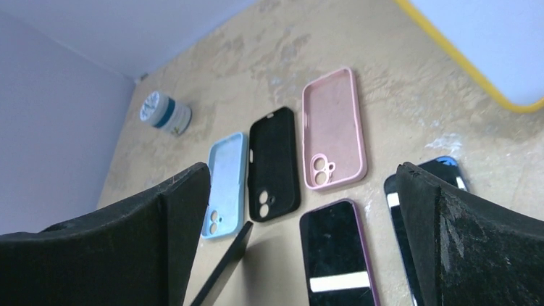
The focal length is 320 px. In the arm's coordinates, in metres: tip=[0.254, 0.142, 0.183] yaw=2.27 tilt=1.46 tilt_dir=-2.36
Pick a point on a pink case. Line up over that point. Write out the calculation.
Pink case: pixel (333, 143)
Going straight down, the gripper lands at: (424, 238)
Gap right in the image: about -0.082 m
Gap up in the image: about 0.119 m
Image right, in the arm's axes = (cos(yaw), sin(yaw)) = (cos(2.27), sin(2.27)) = (-0.644, 0.765)
Image up, in the arm's axes = (-sin(yaw), cos(yaw)) = (-0.765, -0.644)
Move = gap right * image right + gap up * image up = -0.082 * (-0.644, 0.765) + 0.119 * (-0.765, -0.644) = (-0.038, -0.139) m
Target = tip + move = (0.254, 0.142) + (-0.038, -0.139) = (0.216, 0.003) m
Distance to move = sqrt((-0.038)^2 + (-0.139)^2) = 0.144 m
Lined up before the move (within 0.02 m)? 0.144 >= 0.02, so no
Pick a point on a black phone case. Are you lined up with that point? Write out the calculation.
Black phone case: pixel (274, 170)
Going straight down, the gripper lands at: (424, 238)
Gap right in the image: about -0.173 m
Gap up in the image: about 0.110 m
Image right, in the arm's axes = (cos(yaw), sin(yaw)) = (cos(2.27), sin(2.27)) = (-0.644, 0.765)
Image up, in the arm's axes = (-sin(yaw), cos(yaw)) = (-0.765, -0.644)
Move = gap right * image right + gap up * image up = -0.173 * (-0.644, 0.765) + 0.110 * (-0.765, -0.644) = (0.027, -0.203) m
Target = tip + move = (0.254, 0.142) + (0.027, -0.203) = (0.281, -0.061) m
Distance to move = sqrt(0.027^2 + (-0.203)^2) = 0.205 m
Lined up (within 0.02 m)? 0.205 >= 0.02, so no
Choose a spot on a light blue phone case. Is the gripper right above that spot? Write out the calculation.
Light blue phone case: pixel (227, 162)
Going straight down, the gripper lands at: (424, 238)
Gap right in the image: about -0.270 m
Gap up in the image: about 0.148 m
Image right, in the arm's axes = (cos(yaw), sin(yaw)) = (cos(2.27), sin(2.27)) = (-0.644, 0.765)
Image up, in the arm's axes = (-sin(yaw), cos(yaw)) = (-0.765, -0.644)
Move = gap right * image right + gap up * image up = -0.270 * (-0.644, 0.765) + 0.148 * (-0.765, -0.644) = (0.061, -0.302) m
Target = tip + move = (0.254, 0.142) + (0.061, -0.302) = (0.315, -0.160) m
Distance to move = sqrt(0.061^2 + (-0.302)^2) = 0.308 m
Lined up (within 0.02 m)? 0.308 >= 0.02, so no
